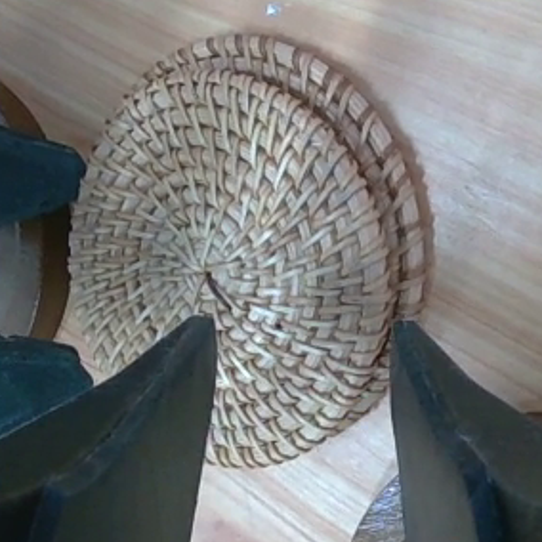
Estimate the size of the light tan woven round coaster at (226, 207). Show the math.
Physical size ≈ 9.7 cm
Opposite edges: (232, 73), (232, 464)
Size in pixels = 464 − 73 = 391 px
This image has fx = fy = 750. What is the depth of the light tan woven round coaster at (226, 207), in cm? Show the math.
Distance from the camera = focal length × physical size ÷ size in pixels = 750 × 9.7 ÷ 391 = 18.6 cm
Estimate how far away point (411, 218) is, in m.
0.166
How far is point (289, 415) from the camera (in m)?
0.175
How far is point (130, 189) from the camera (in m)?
0.194
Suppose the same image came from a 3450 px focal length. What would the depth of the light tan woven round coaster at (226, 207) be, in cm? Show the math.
Distance from the camera = focal length × physical size ÷ size in pixels = 3450 × 9.7 ÷ 391 = 85.6 cm
